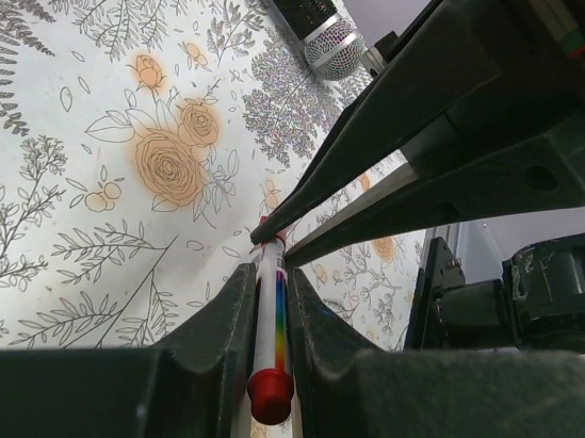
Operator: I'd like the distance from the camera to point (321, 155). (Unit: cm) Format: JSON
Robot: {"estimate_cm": 18.7}
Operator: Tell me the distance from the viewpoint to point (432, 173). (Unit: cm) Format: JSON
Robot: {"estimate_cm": 13.3}
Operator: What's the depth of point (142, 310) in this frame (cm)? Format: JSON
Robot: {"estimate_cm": 18.1}
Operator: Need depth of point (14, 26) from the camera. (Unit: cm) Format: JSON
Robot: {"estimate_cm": 17.6}
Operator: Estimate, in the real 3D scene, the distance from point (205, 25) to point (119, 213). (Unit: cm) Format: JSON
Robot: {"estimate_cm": 15.8}
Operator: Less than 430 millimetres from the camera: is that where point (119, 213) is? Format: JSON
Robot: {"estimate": true}
